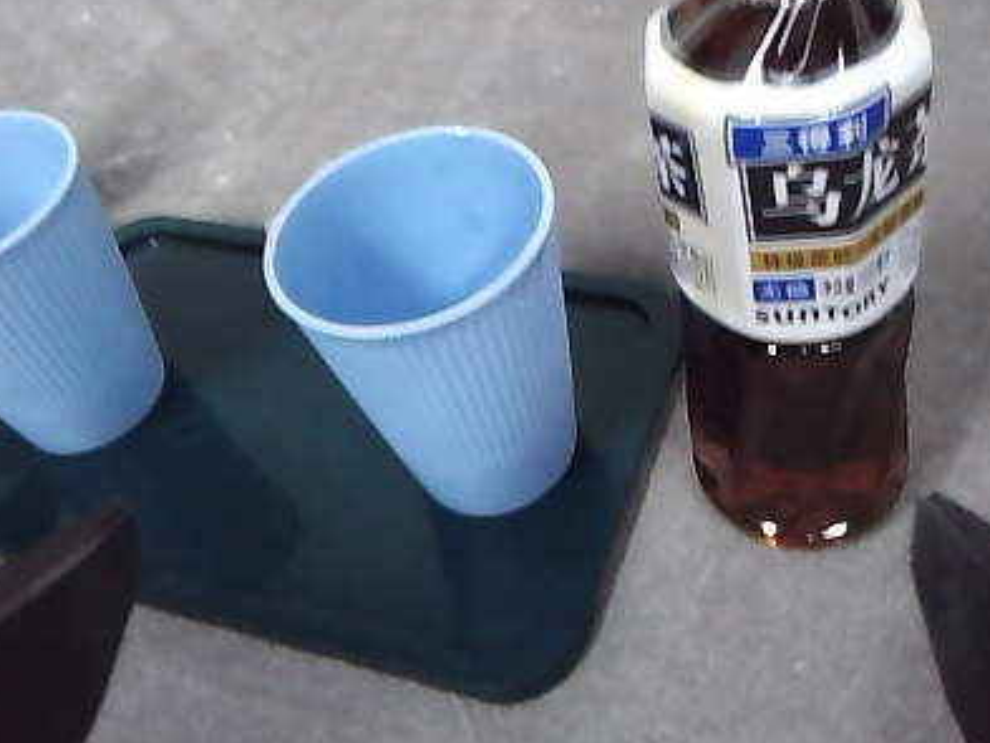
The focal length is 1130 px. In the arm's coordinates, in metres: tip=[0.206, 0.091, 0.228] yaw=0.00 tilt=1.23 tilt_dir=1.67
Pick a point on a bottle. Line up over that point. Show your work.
Bottle: at (787, 71)
Where the gripper would land: below the picture
Error right in the picture ≈ 0.045 m
Error up in the picture ≈ 0.120 m
Picture right, in the arm's axes = (cos(yaw), sin(yaw)) = (cos(0.00), sin(0.00)) = (1.000, 0.000)
Picture up, in the arm's axes = (-sin(yaw), cos(yaw)) = (0.000, 1.000)
Move = error right · picture right + error up · picture up = 0.045 · (1.000, 0.000) + 0.120 · (0.000, 1.000) = (0.045, 0.120) m
Target = tip + move = (0.206, 0.091) + (0.045, 0.120) = (0.251, 0.211) m
Length of the move = √(0.045² + 0.120²) = 0.128 m
Lined up already (within 0.02 m)? 0.128 ≥ 0.02, so no
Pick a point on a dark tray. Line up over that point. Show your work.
Dark tray: at (288, 530)
Where the gripper would land: below the picture
Error right in the picture ≈ -0.129 m
Error up in the picture ≈ 0.149 m
Picture right, in the arm's axes = (cos(yaw), sin(yaw)) = (cos(0.00), sin(0.00)) = (1.000, 0.000)
Picture up, in the arm's axes = (-sin(yaw), cos(yaw)) = (0.000, 1.000)
Move = error right · picture right + error up · picture up = -0.129 · (1.000, 0.000) + 0.149 · (0.000, 1.000) = (-0.129, 0.149) m
Target = tip + move = (0.206, 0.091) + (-0.129, 0.149) = (0.077, 0.240) m
Length of the move = √((-0.129)² + 0.149²) = 0.197 m
Lined up already (within 0.02 m)? 0.197 ≥ 0.02, so no
